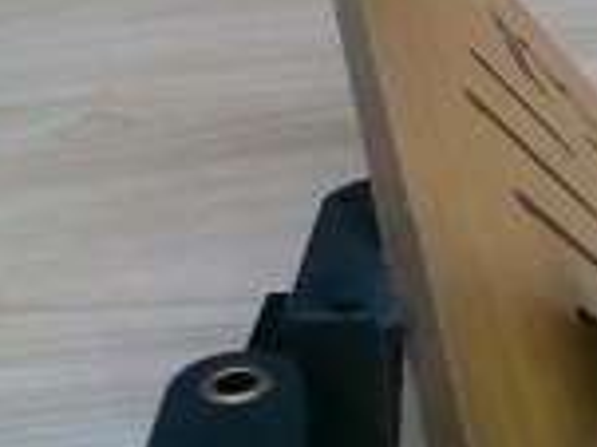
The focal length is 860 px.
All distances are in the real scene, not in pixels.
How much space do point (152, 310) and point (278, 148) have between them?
59mm

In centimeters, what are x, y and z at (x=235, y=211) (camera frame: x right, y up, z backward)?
(-1.6, 0.3, -23.2)

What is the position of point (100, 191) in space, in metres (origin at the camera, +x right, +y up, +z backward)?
(-0.052, 0.009, -0.241)

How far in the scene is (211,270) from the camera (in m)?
0.221

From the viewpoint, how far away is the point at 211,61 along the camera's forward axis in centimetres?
27.0

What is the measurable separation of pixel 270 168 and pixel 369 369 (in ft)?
0.549

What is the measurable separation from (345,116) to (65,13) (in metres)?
0.106

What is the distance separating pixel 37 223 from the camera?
9.32 inches

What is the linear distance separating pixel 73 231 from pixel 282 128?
0.206 ft

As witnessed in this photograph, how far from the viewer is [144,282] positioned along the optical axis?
221 millimetres

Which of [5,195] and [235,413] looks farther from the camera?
[5,195]

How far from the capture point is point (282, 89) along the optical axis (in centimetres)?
25.9

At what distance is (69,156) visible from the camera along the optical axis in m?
0.251

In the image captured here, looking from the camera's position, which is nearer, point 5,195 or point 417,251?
point 417,251

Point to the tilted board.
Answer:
(476, 203)

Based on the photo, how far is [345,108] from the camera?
251mm

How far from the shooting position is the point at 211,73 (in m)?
0.267
